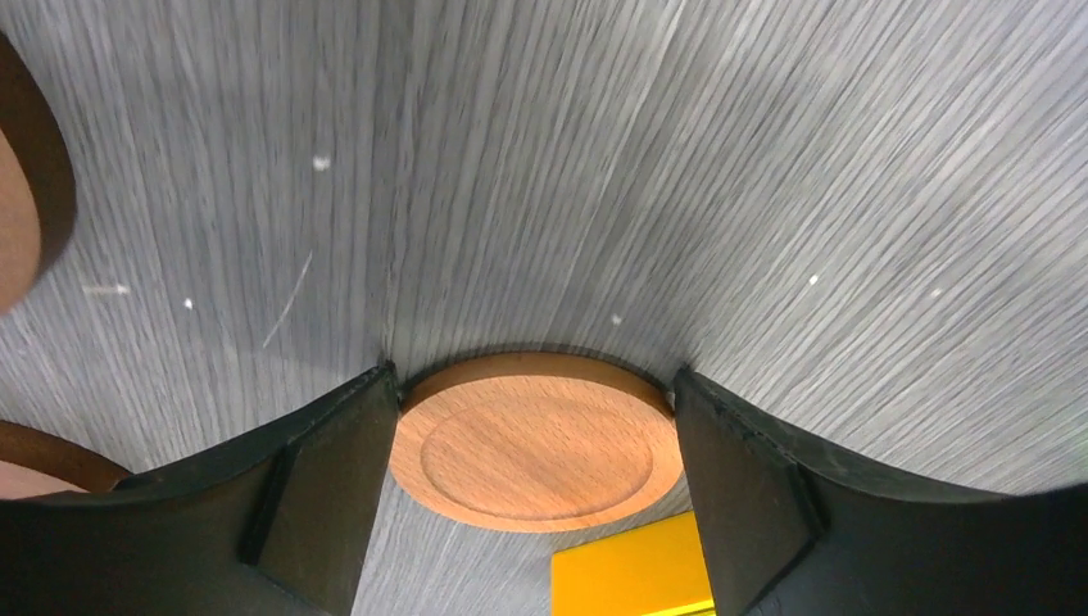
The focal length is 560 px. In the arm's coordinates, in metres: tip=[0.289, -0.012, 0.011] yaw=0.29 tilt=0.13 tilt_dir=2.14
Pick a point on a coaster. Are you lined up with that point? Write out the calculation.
Coaster: at (538, 449)
Spot straight below the gripper: (534, 378)
Offset right in the picture ≈ 0.000 m
Offset up in the picture ≈ -0.027 m
Picture right, in the arm's axes = (cos(yaw), sin(yaw)) = (cos(0.29), sin(0.29)) = (0.958, 0.286)
Picture up, in the arm's axes = (-sin(yaw), cos(yaw)) = (-0.286, 0.958)
Move = offset right × picture right + offset up × picture up = 0.000 × (0.958, 0.286) + (-0.027) × (-0.286, 0.958) = (0.008, -0.026) m
Goal = tip + move = (0.289, -0.012) + (0.008, -0.026) = (0.297, -0.038) m
Length of the move = √(0.008² + (-0.026)²) = 0.027 m
Lined up (within 0.02 m)? 0.027 ≥ 0.02, so no
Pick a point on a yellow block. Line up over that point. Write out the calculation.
Yellow block: at (633, 574)
Spot straight below the gripper: (534, 378)
Offset right in the picture ≈ 0.035 m
Offset up in the picture ≈ -0.092 m
Picture right, in the arm's axes = (cos(yaw), sin(yaw)) = (cos(0.29), sin(0.29)) = (0.958, 0.286)
Picture up, in the arm's axes = (-sin(yaw), cos(yaw)) = (-0.286, 0.958)
Move = offset right × picture right + offset up × picture up = 0.035 × (0.958, 0.286) + (-0.092) × (-0.286, 0.958) = (0.060, -0.078) m
Goal = tip + move = (0.289, -0.012) + (0.060, -0.078) = (0.349, -0.090) m
Length of the move = √(0.060² + (-0.078)²) = 0.098 m
Lined up already (within 0.02 m)? 0.098 ≥ 0.02, so no
